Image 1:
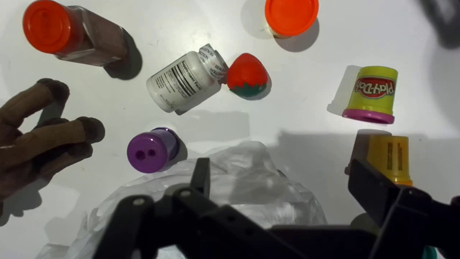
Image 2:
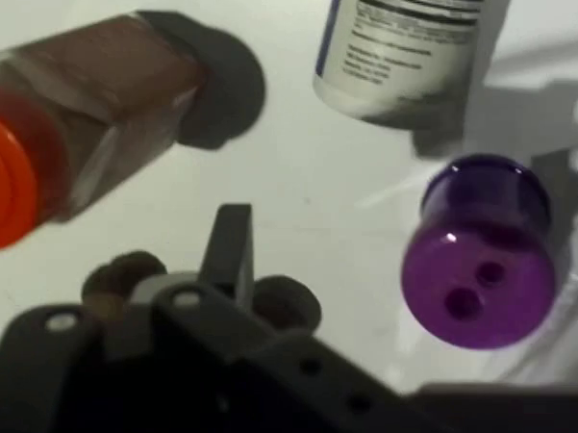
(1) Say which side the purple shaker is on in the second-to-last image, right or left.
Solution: left
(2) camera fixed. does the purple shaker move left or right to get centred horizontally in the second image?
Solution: left
